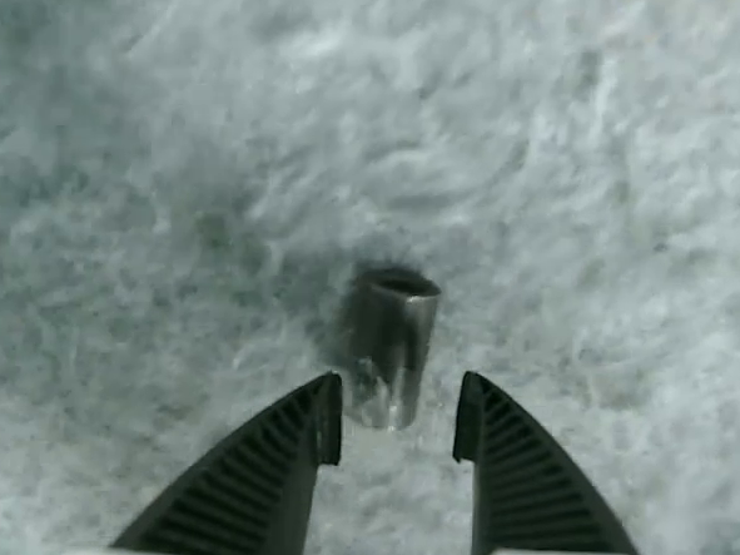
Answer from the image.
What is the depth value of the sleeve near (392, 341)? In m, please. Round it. 0.12
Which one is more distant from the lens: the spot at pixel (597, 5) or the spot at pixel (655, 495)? spot at pixel (655, 495)
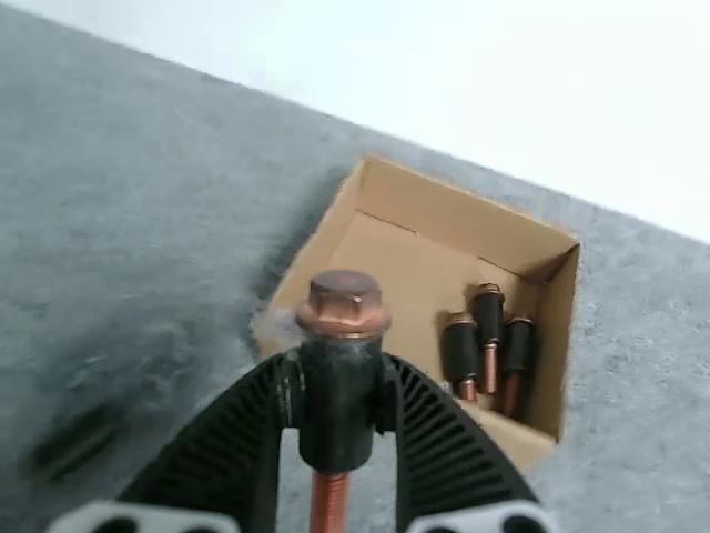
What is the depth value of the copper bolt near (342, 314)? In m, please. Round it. 0.11
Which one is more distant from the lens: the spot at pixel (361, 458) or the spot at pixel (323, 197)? spot at pixel (323, 197)
